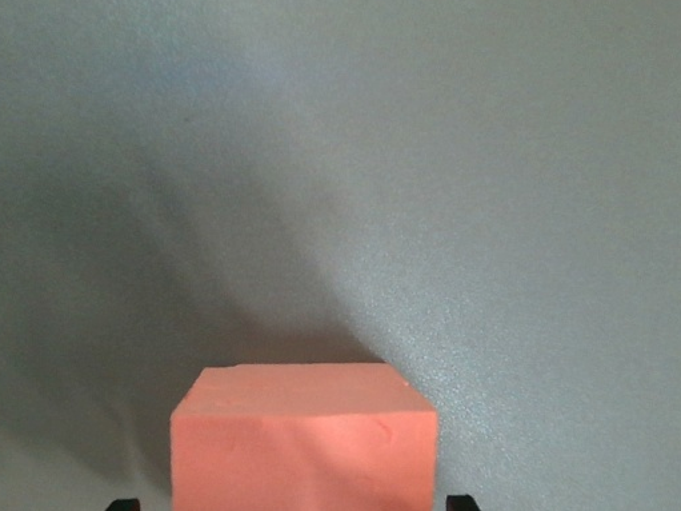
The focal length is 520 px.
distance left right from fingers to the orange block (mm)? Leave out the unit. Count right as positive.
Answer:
5
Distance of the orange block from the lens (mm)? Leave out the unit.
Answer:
114
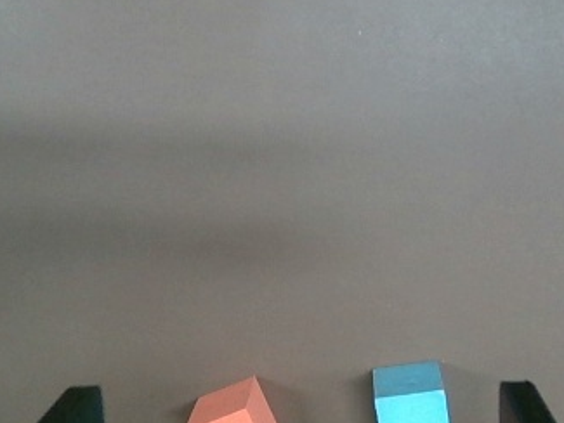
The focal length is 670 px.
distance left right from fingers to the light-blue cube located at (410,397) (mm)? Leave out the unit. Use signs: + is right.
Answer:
68
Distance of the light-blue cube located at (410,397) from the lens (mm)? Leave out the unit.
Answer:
574
